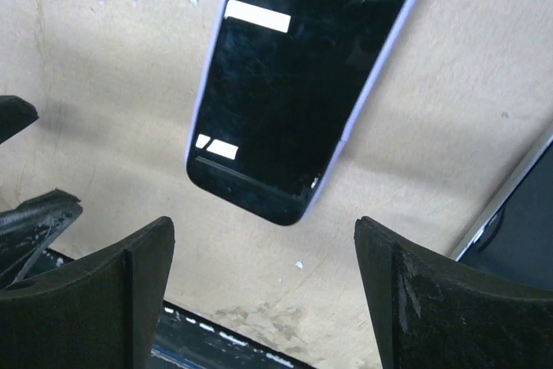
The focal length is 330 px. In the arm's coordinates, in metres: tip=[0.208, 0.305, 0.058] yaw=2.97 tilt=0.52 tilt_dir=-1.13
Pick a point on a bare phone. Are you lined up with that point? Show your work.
Bare phone: pixel (299, 50)
Where the gripper would land: (284, 191)
Offset right in the picture ≈ 0.005 m
Offset up in the picture ≈ 0.070 m
Picture right, in the arm's axes = (cos(yaw), sin(yaw)) = (cos(2.97), sin(2.97)) = (-0.985, 0.171)
Picture up, in the arm's axes = (-sin(yaw), cos(yaw)) = (-0.171, -0.985)
Move = offset right × picture right + offset up × picture up = 0.005 × (-0.985, 0.171) + 0.070 × (-0.171, -0.985) = (-0.017, -0.068) m
Goal = tip + move = (0.208, 0.305) + (-0.017, -0.068) = (0.191, 0.237) m
Length of the move = √((-0.017)² + (-0.068)²) = 0.070 m
Lined up (within 0.02 m)? 0.070 ≥ 0.02, so no
